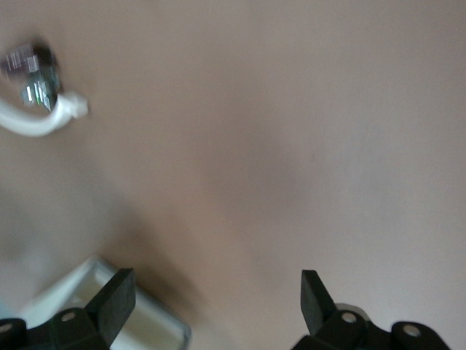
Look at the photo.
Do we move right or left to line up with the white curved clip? left
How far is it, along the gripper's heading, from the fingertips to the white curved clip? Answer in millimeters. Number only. 208
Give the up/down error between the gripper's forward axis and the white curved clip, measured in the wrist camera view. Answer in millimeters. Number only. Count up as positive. 138
